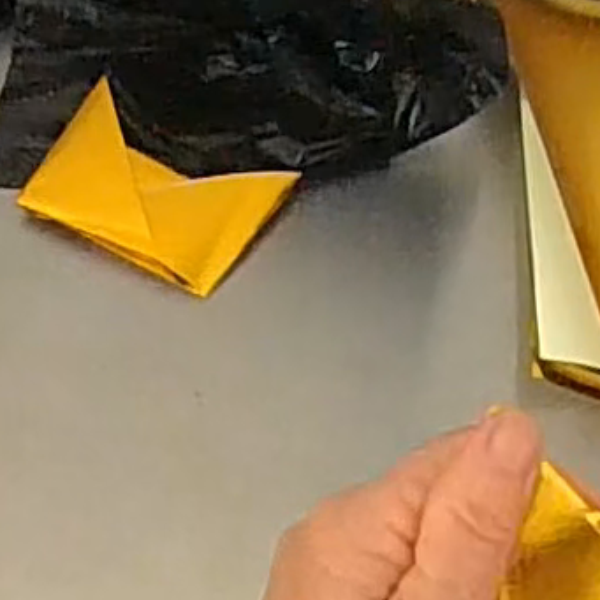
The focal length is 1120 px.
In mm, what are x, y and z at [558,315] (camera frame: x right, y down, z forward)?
(95, 6, 420)

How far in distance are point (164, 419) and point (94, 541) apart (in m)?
0.054

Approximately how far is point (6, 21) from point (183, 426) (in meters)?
0.248

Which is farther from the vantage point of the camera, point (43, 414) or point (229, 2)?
point (229, 2)

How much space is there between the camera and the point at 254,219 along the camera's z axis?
465 millimetres

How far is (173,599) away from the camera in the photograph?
355 mm

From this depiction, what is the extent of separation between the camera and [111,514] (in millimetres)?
378

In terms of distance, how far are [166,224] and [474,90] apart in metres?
0.151

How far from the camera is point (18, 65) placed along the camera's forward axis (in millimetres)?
528

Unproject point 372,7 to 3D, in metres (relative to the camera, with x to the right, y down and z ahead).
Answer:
(0.033, -0.134, 0.513)

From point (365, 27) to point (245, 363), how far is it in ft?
0.601

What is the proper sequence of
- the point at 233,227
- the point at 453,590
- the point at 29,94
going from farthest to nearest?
the point at 29,94, the point at 233,227, the point at 453,590

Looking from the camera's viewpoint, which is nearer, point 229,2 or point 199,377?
point 199,377

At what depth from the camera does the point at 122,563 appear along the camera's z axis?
365 millimetres

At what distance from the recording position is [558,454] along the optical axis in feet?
1.353

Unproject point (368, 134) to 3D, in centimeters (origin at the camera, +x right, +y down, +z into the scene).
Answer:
(3.0, -7.4, 49.8)

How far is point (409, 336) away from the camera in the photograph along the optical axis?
0.444m

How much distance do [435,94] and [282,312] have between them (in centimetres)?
12.8

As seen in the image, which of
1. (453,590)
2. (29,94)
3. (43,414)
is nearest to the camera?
(453,590)

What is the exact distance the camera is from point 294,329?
1.447 feet

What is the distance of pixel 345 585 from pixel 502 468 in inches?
1.87

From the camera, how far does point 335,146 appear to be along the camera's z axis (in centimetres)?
49.8

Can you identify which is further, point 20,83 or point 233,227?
point 20,83
